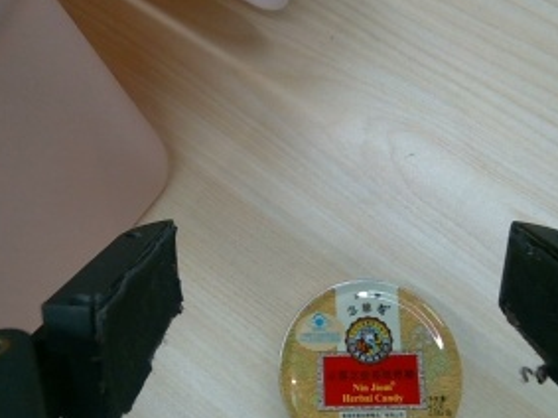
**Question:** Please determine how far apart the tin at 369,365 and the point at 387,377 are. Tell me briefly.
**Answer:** roughly 8 mm

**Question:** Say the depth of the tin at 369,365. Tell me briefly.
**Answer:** About 161 mm.

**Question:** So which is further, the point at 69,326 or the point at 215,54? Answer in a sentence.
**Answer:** It would be the point at 215,54.

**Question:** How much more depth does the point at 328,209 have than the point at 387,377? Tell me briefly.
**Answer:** About 44 mm further away.

